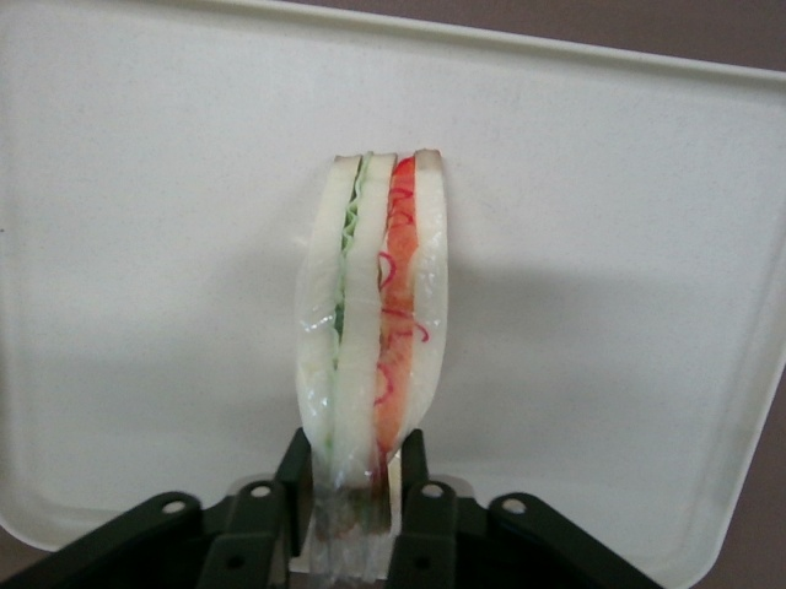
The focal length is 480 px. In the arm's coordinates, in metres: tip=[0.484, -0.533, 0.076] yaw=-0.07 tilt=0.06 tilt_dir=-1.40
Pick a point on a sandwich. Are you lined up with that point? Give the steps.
Sandwich: at (371, 319)
Where the gripper would land: (361, 453)
Offset right in the image ≈ 0.005 m
Offset up in the image ≈ 0.047 m
Image right, in the arm's axes = (cos(yaw), sin(yaw)) = (cos(-0.07), sin(-0.07)) = (0.998, -0.070)
Image up, in the arm's axes = (-sin(yaw), cos(yaw)) = (0.070, 0.998)
Move = offset right × image right + offset up × image up = 0.005 × (0.998, -0.070) + 0.047 × (0.070, 0.998) = (0.008, 0.047) m
New position = tip + move = (0.484, -0.533) + (0.008, 0.047) = (0.492, -0.486) m
Length of the move = √(0.008² + 0.047²) = 0.048 m
Lined up (within 0.02 m)? 0.048 ≥ 0.02, so no
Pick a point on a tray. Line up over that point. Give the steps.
Tray: at (149, 308)
Where the gripper would land: (361, 453)
Offset right in the image ≈ -0.103 m
Offset up in the image ≈ 0.034 m
Image right, in the arm's axes = (cos(yaw), sin(yaw)) = (cos(-0.07), sin(-0.07)) = (0.998, -0.070)
Image up, in the arm's axes = (-sin(yaw), cos(yaw)) = (0.070, 0.998)
Move = offset right × image right + offset up × image up = -0.103 × (0.998, -0.070) + 0.034 × (0.070, 0.998) = (-0.100, 0.041) m
New position = tip + move = (0.484, -0.533) + (-0.100, 0.041) = (0.384, -0.492) m
Length of the move = √((-0.100)² + 0.041²) = 0.108 m
Lined up before the move (within 0.02 m)? 0.108 ≥ 0.02, so no
